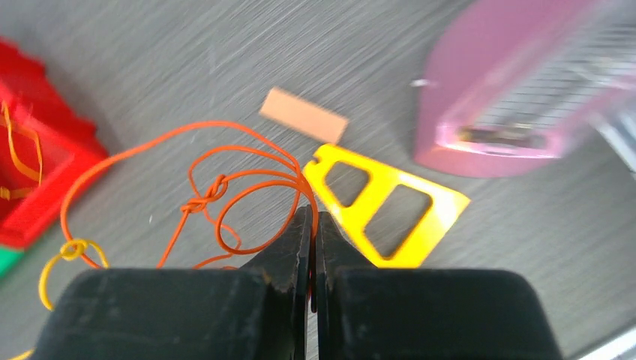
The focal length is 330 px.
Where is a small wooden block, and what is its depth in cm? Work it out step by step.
Location: (292, 112)
Edge pixels: (264, 99), (342, 133)
Apparent size = sqrt((342 - 264)**2 + (133 - 99)**2) = 85 px
Physical size ~ 7.6 cm
Depth = focal length * physical size / apparent size = 330 * 7.6 / 85 = 29.5 cm
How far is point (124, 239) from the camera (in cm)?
31.5
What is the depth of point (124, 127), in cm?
32.1
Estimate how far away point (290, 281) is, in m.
0.07
